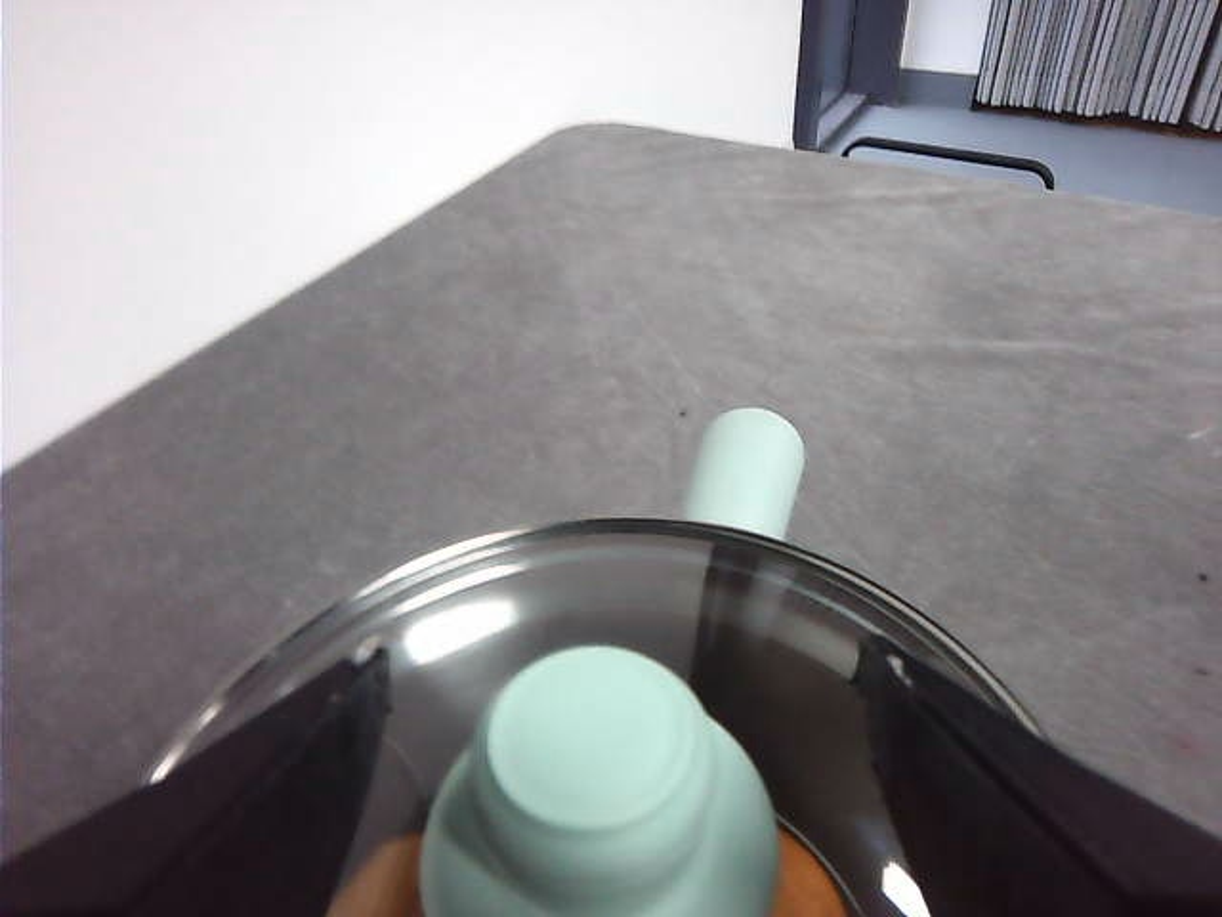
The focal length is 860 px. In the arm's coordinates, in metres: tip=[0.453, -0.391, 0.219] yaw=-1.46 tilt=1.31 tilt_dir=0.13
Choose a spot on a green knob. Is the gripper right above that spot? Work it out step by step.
Green knob: at (600, 795)
Going straight down, the gripper lands at: (632, 668)
Error right in the picture ≈ -0.004 m
Error up in the picture ≈ -0.022 m
Picture right, in the arm's axes = (cos(yaw), sin(yaw)) = (cos(-1.46), sin(-1.46)) = (0.111, -0.994)
Picture up, in the arm's axes = (-sin(yaw), cos(yaw)) = (0.994, 0.111)
Move = error right * picture right + error up * picture up = -0.004 * (0.111, -0.994) + (-0.022) * (0.994, 0.111) = (-0.022, 0.002) m
Goal = tip + move = (0.453, -0.391) + (-0.022, 0.002) = (0.431, -0.389) m
Distance to move = sqrt((-0.022)^2 + 0.002^2) = 0.022 m
Lined up (within 0.02 m)? 0.022 >= 0.02, so no
